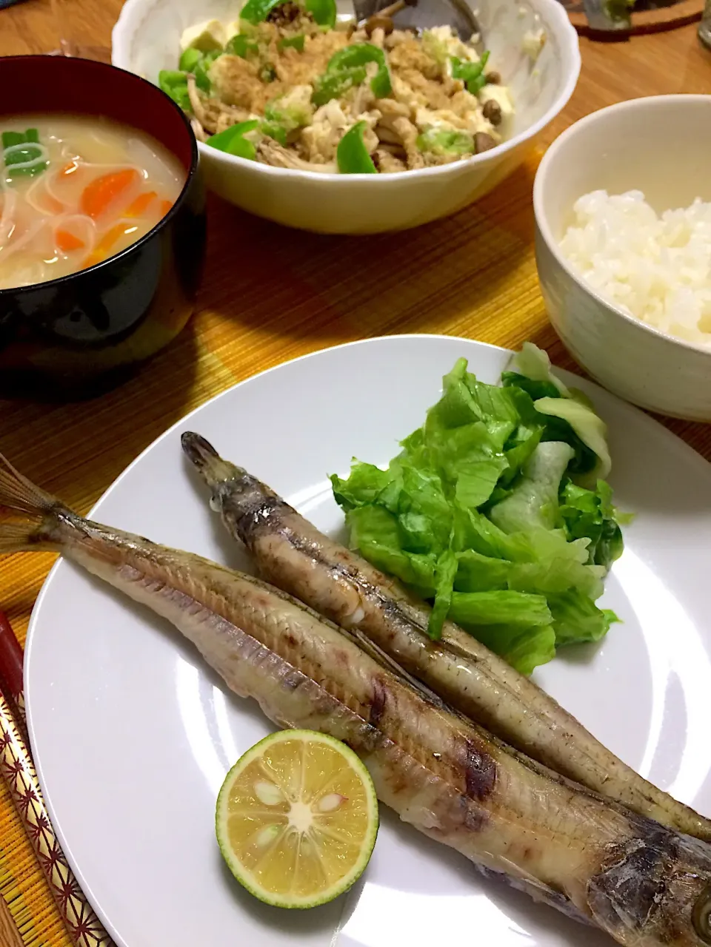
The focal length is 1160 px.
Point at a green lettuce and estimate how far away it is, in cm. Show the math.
Location: (496, 511)
Opposite edges: (456, 364), (538, 662)
Size in the image = √((538 − 456)² + (662 − 364)²) = 309 px
Physical size ≈ 9.0 cm
Depth = focal length × physical size ÷ size in the image = 1160 × 9.0 ÷ 309 = 33.8 cm
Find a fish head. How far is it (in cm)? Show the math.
Location: (230, 487)
Opposite edges: (182, 433), (261, 521)
Size in the image = √((261 − 182)² + (521 − 433)²) = 118 px
Physical size ≈ 3.5 cm
Depth = focal length × physical size ÷ size in the image = 1160 × 3.5 ÷ 118 = 34.4 cm
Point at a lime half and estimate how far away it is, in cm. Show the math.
Location: (297, 819)
Opposite edges: (287, 906), (306, 730)
Size in the image = √((306 − 287)² + (906 − 730)²) = 177 px
Physical size ≈ 4.4 cm
Depth = focal length × physical size ÷ size in the image = 1160 × 4.4 ÷ 177 = 28.8 cm
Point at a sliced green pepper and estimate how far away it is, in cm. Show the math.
Location: (361, 61)
Opposite edges: (338, 50), (392, 84)
Size in the image = √((392 − 338)² + (84 − 50)²) = 64 px
Physical size ≈ 2.4 cm
Depth = focal length × physical size ÷ size in the image = 1160 × 2.4 ÷ 64 = 43.5 cm
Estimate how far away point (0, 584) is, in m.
0.34
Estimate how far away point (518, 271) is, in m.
0.42
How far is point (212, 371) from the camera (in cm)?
39.1
